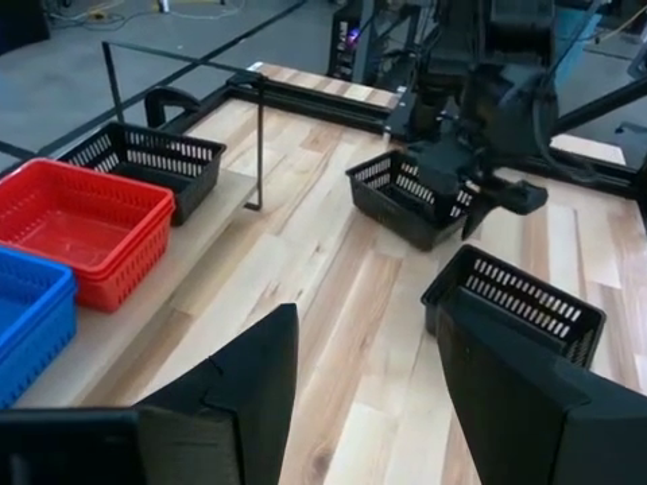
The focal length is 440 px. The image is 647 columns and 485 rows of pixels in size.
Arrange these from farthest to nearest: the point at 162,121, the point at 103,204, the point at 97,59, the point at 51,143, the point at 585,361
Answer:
the point at 97,59 > the point at 51,143 > the point at 162,121 > the point at 103,204 > the point at 585,361

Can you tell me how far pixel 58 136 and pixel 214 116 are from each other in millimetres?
1950

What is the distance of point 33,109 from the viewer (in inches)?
97.26

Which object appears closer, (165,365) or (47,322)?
(47,322)

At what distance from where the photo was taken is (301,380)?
0.410 m

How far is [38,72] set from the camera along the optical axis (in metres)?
2.825

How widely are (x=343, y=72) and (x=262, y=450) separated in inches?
115.06

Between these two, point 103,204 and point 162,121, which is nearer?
point 103,204

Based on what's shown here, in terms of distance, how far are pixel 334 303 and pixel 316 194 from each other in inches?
8.03

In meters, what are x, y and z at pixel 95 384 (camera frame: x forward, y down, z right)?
(0.351, 0.115, -0.185)

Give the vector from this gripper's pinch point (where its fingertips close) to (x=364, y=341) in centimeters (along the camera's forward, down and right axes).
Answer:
(34.0, 8.2, 3.1)

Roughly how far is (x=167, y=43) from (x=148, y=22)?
53.9 centimetres

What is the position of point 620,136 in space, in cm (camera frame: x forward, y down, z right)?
(257.8, -63.3, 177.9)

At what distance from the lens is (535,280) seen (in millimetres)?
471

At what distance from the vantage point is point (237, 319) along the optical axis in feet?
1.494

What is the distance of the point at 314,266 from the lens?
0.524 metres

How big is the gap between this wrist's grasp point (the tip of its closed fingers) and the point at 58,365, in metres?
0.343

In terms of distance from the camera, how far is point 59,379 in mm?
345

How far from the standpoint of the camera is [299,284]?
499 millimetres

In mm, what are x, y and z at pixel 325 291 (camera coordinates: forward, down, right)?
(496, 56, 2)

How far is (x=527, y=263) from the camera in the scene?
565mm

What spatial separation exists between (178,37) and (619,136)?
3248 millimetres

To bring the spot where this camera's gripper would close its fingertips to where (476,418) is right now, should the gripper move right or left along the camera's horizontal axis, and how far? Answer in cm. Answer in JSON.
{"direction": "right", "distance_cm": 1.9}

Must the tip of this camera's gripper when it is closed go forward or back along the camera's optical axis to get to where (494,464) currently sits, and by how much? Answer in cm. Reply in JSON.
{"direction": "back", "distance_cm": 3.1}

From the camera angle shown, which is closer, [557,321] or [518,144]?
[518,144]

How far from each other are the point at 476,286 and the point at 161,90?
58.5 cm

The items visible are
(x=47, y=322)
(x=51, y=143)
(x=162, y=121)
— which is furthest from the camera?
(x=51, y=143)
